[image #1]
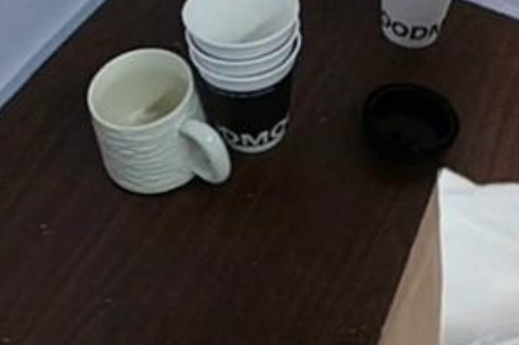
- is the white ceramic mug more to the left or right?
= left
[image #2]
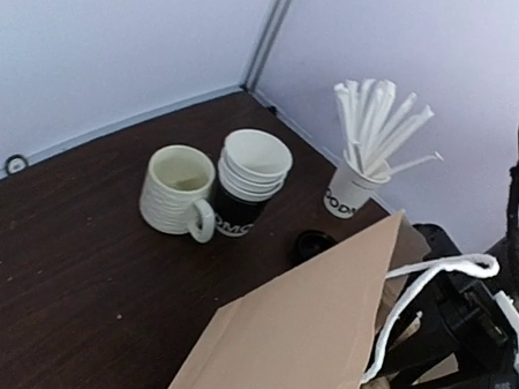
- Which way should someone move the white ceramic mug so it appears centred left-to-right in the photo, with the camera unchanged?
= right
